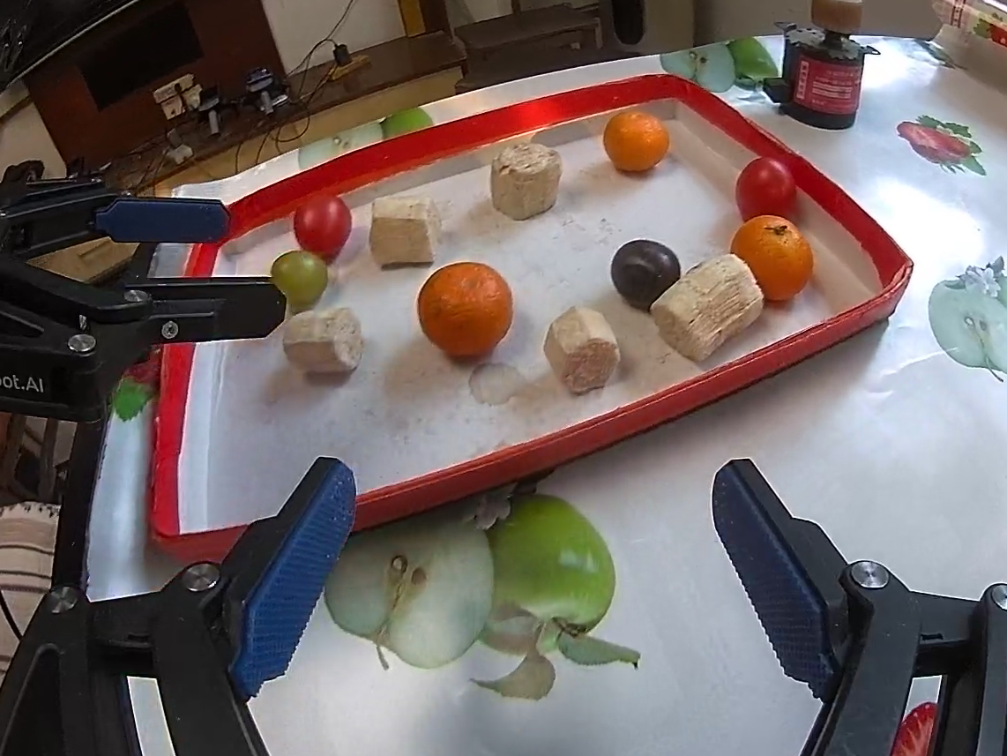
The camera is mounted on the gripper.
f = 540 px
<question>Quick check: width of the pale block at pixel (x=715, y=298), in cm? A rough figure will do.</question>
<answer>Approximately 3 cm.</answer>
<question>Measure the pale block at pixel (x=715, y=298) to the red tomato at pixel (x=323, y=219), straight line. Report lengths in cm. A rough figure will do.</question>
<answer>Around 19 cm, point to point.</answer>
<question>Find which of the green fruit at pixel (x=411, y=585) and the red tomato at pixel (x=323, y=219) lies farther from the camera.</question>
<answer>The red tomato is deeper.</answer>
